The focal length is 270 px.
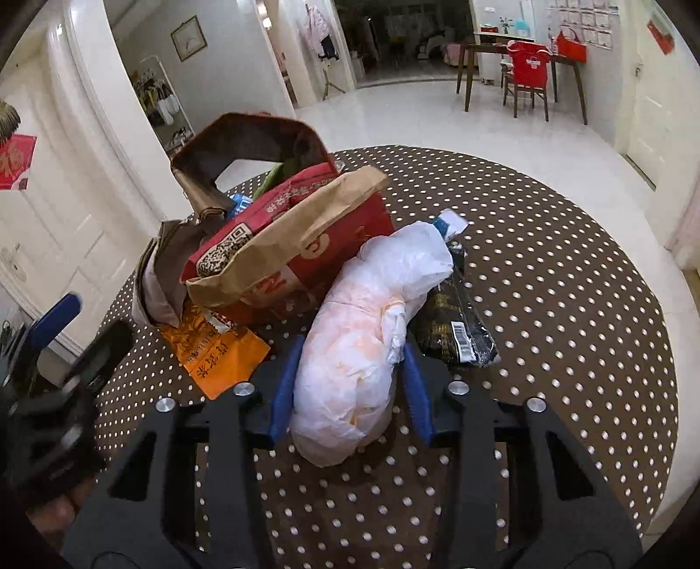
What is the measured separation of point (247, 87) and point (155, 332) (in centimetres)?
326.5

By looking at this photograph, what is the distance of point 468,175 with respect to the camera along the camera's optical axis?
239mm

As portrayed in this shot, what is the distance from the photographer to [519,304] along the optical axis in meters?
0.14

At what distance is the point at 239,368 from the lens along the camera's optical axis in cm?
16.1

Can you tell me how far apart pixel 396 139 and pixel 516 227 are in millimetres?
2090

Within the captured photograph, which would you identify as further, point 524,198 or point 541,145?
point 541,145

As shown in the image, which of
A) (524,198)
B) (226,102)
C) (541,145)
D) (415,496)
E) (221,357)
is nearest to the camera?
(415,496)

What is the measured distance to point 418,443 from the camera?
0.379 feet

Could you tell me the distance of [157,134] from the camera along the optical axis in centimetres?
266.2

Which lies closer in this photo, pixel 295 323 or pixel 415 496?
pixel 415 496

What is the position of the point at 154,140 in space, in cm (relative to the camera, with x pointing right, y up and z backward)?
(-123.9, 82.9, -121.6)

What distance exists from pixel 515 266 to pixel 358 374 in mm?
136

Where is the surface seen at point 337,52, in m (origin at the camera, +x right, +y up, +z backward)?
(-0.213, 3.359, -3.135)

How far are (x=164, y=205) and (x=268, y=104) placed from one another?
6.458 ft

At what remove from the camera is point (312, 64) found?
3.19 metres

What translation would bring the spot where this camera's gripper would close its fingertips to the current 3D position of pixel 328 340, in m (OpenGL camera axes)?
(-0.010, 0.009, 0.023)

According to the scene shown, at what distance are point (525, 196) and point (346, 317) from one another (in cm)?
20.4

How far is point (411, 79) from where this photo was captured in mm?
3381

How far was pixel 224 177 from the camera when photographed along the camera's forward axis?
7.874 feet

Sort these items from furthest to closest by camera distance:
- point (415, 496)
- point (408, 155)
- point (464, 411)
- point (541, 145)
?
point (541, 145), point (408, 155), point (415, 496), point (464, 411)

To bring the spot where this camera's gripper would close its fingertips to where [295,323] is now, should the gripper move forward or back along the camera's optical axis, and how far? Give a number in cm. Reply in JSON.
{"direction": "forward", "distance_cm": 4.8}

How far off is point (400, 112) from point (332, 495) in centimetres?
300.6

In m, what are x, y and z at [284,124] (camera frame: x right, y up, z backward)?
(-0.039, 0.086, -0.139)

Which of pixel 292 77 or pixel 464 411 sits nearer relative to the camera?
pixel 464 411

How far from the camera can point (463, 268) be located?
167 mm

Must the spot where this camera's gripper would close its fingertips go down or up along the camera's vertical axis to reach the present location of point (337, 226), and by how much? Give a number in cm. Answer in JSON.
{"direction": "up", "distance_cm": 6.0}

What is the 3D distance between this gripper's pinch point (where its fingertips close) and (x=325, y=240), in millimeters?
55
